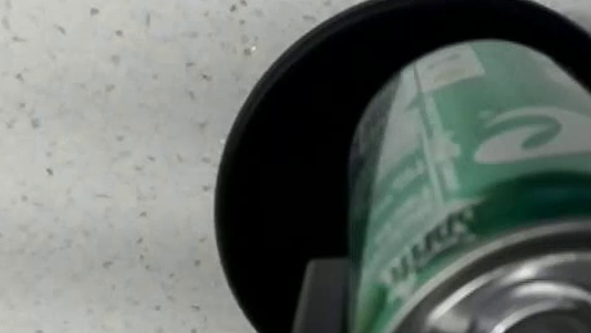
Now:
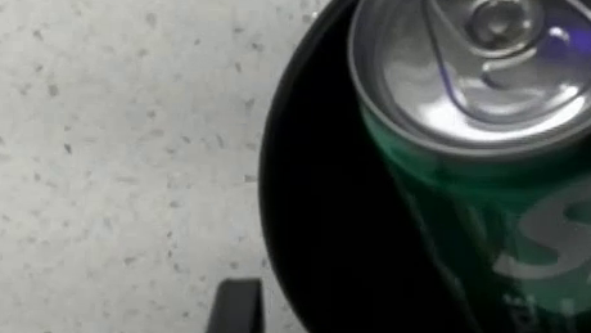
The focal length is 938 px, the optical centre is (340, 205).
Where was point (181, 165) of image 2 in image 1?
[148, 179]
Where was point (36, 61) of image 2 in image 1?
[19, 98]
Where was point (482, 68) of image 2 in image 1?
moved
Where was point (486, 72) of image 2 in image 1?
moved
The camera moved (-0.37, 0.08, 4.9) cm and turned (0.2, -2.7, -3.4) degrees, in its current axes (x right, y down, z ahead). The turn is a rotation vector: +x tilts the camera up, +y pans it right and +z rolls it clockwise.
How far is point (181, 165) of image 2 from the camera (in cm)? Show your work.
Match in image 1: (148, 179)
Lens distortion: small
Corrected for the turn = (148, 179) rotated by (-0.2, 2.7, 3.4) degrees = (195, 173)
Shift in x = 195 - 181 = 14 px
Pixels from centre = 195 - 340 = -145 px
Depth = (focal length * move right - pixels from centre * move ahead) / shift = (938 * (-0.37) - (-145) * 4.9) / 14 = (-347.06 - (-710.5)) / 14 = 363.44 / 14 = 26.0 cm
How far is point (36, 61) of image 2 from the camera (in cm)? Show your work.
Match in image 1: (19, 98)
Lens distortion: small
Corrected for the turn = (19, 98) rotated by (-0.2, 2.7, 3.4) degrees = (74, 86)
Shift in x = 74 - 36 = 38 px
Pixels from centre = 74 - 340 = -266 px
Depth = (focal length * move right - pixels from centre * move ahead) / shift = (938 * (-0.37) - (-266) * 4.9) / 38 = (-347.06 - (-1303.4)) / 38 = 956.34 / 38 = 25.2 cm
